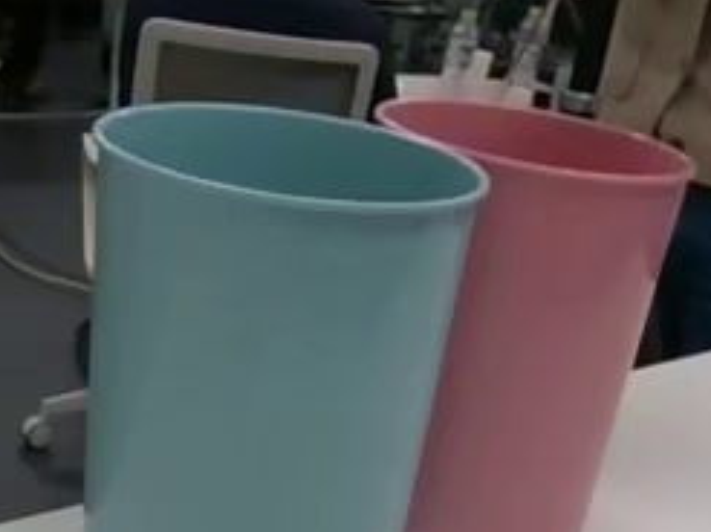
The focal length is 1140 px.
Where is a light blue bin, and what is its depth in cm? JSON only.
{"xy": [270, 342], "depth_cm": 39.3}
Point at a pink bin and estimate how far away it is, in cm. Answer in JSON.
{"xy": [567, 252], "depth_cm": 49.6}
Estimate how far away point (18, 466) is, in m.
2.22
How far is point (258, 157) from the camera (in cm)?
51.7
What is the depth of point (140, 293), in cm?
40.0
